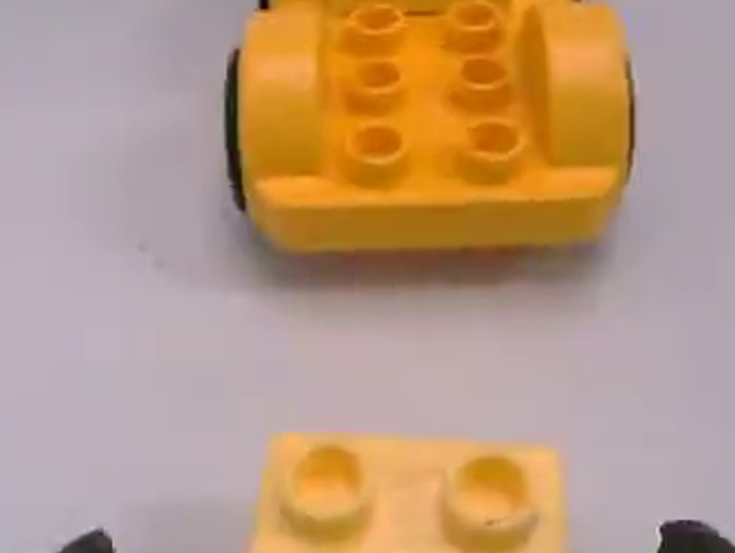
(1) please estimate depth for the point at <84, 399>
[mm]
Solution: 125mm.
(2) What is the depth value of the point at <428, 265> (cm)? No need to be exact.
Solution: 14cm.
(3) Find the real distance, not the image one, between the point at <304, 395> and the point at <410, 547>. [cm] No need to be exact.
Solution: 4cm.
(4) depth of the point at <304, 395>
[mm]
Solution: 123mm.
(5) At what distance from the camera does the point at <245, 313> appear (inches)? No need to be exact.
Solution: 5in.
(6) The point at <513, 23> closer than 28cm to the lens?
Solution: Yes.
